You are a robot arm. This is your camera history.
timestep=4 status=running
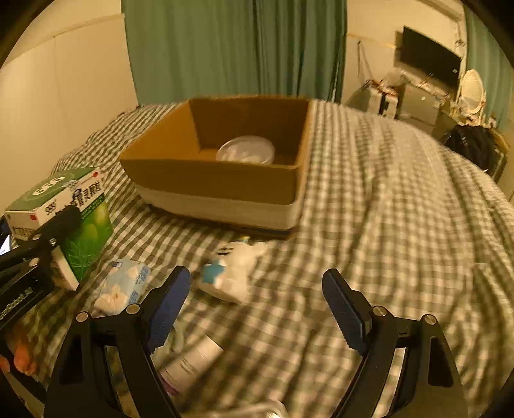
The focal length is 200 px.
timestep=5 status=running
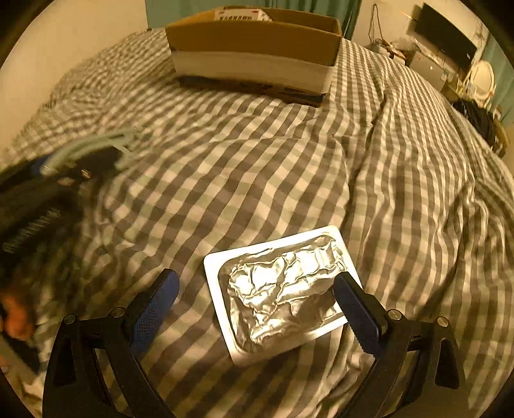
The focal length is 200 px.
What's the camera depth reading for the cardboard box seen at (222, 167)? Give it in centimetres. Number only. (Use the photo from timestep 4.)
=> 16.5
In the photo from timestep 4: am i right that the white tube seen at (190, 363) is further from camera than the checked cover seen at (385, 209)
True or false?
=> False.
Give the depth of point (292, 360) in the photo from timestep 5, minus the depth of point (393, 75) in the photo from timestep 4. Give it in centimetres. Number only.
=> -109.4
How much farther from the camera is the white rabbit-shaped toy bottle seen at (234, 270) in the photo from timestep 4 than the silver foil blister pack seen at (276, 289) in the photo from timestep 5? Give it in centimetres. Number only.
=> 6.5
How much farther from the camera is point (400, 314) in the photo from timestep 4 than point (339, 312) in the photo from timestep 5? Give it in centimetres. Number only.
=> 3.3
